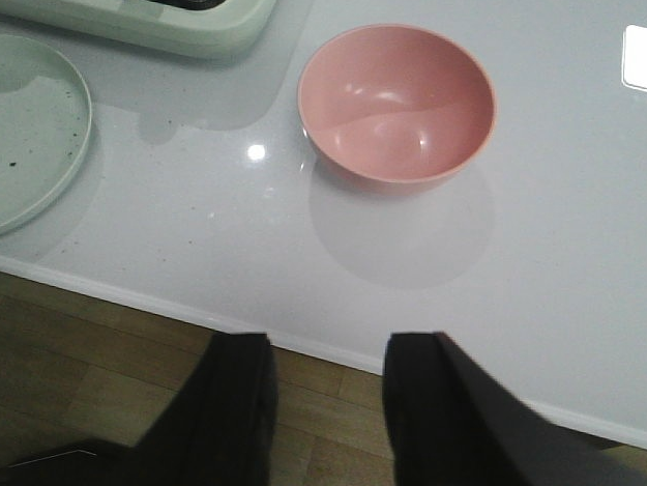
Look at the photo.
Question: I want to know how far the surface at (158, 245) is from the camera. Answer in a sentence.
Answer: The range from the camera to the surface at (158, 245) is 35.7 cm.

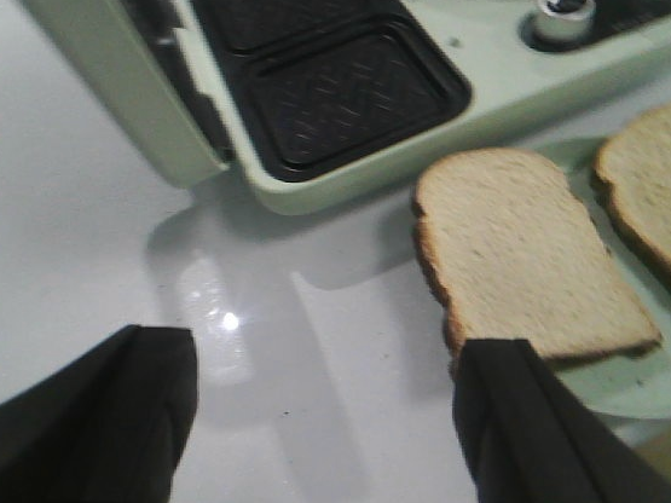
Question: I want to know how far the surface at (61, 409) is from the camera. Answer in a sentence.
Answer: The range from the camera to the surface at (61, 409) is 8.1 cm.

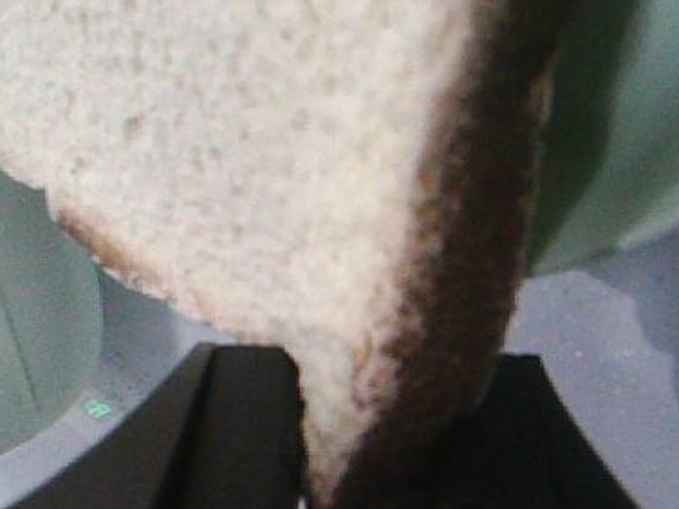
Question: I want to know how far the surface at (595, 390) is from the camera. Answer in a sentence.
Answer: The range from the camera to the surface at (595, 390) is 13.8 cm.

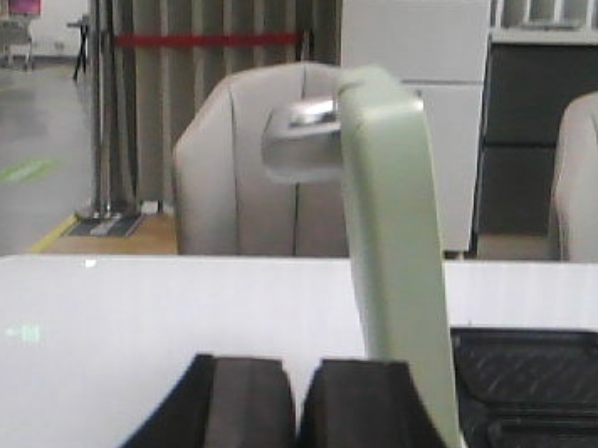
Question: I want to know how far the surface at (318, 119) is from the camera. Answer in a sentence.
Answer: The range from the camera to the surface at (318, 119) is 38.5 cm.

